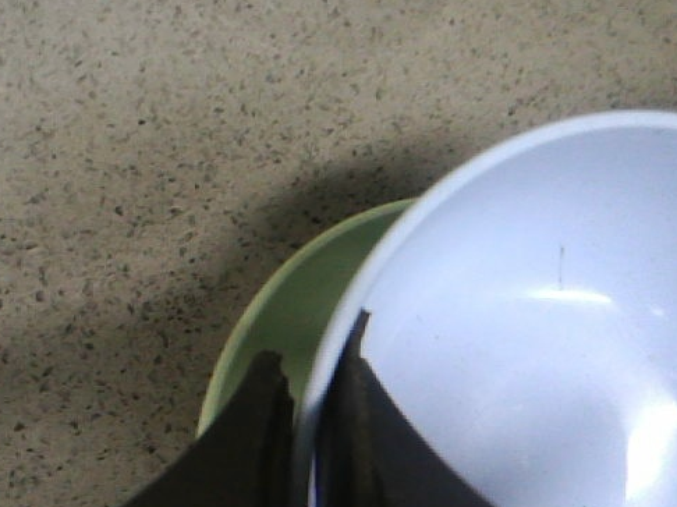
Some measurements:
### From the camera, how far is the spot at (411,238)? Report lengths in inches. No need to be exact. Say it as you would aloud.
five inches

### The spot at (560,187) and the spot at (350,96): which one is nearer to the camera?
the spot at (560,187)

### For my depth test, please say which of the spot at (454,39) and the spot at (472,367) is the farther object.
the spot at (454,39)

### distance camera the spot at (318,162)
Report lengths in inches. No need to be exact. Say it as you would aloud.
nine inches

### Judging from the image, how far is the spot at (350,96) from the spot at (472,367)? Report lengths in inches. No need to be exact. Say it as you would aloud.
four inches

### quick q: the spot at (465,2) under 6 inches from the cam?
nope

### In three-dimensional space, how far apart are the spot at (454,39) and the spot at (411,238)? Report lengths in inches. No need to be exact. Say it as you would aloud.
five inches

